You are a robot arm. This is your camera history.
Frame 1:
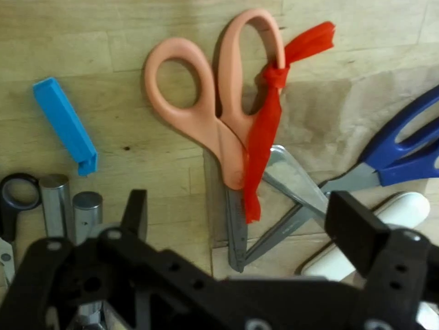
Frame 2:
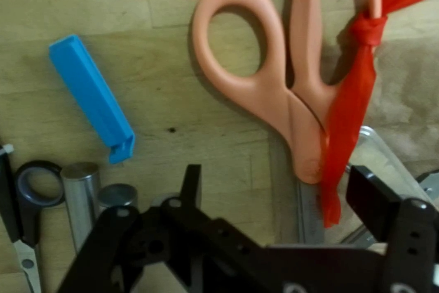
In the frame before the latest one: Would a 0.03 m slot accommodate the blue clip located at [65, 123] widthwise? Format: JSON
{"estimate": true}
